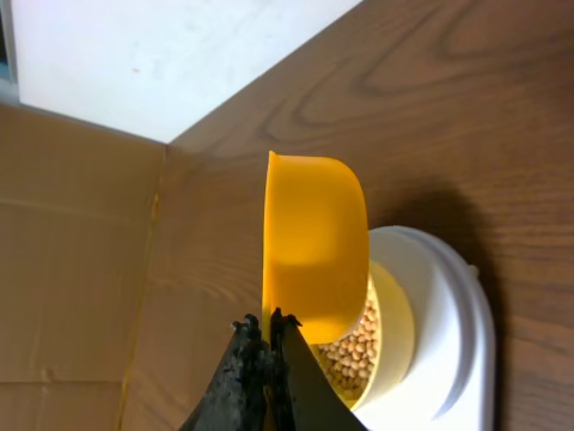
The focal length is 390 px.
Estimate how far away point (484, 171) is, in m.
0.270
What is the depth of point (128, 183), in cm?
97.6
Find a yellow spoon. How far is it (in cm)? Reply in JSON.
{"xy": [316, 226], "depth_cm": 11.4}
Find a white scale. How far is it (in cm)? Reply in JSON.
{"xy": [441, 399], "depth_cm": 23.0}
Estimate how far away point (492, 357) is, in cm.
23.1
